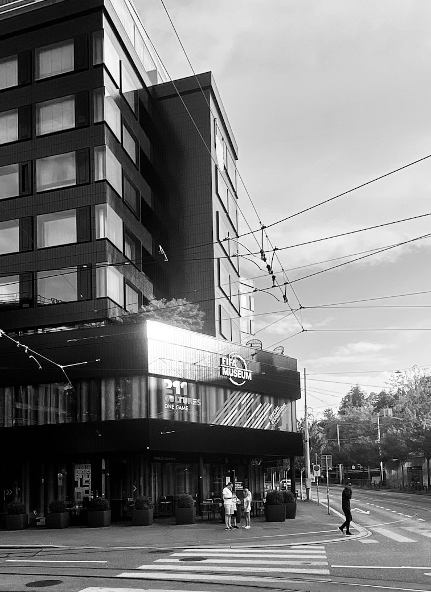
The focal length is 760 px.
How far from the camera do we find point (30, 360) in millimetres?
37017

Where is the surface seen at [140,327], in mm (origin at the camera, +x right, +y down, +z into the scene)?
(-3542, 1498, 35650)

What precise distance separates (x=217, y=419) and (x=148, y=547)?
16692 mm

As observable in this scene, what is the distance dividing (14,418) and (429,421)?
47.7m

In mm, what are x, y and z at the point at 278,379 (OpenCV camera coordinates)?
(3815, 5097, 46590)

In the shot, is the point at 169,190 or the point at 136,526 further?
the point at 169,190

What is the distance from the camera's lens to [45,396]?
3690 centimetres

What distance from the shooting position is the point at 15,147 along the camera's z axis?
42151 mm

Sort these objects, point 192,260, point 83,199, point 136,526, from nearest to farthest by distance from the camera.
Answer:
point 136,526 → point 83,199 → point 192,260

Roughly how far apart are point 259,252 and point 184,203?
21920 mm

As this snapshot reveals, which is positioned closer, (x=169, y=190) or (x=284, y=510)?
(x=284, y=510)

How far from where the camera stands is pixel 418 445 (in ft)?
242

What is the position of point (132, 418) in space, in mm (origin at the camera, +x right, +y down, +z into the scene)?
(-3854, 5661, 35238)

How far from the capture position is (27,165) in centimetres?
4185

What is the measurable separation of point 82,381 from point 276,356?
14845 millimetres

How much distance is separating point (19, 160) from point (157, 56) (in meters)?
19.2

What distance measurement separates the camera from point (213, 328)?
46.2m

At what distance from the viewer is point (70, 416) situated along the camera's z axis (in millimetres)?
36319

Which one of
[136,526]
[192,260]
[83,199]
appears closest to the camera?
[136,526]

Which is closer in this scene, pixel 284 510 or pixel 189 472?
pixel 284 510

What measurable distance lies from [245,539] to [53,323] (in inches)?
707

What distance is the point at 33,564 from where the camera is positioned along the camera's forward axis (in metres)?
19.4

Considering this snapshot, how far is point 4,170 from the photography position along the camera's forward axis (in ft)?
138
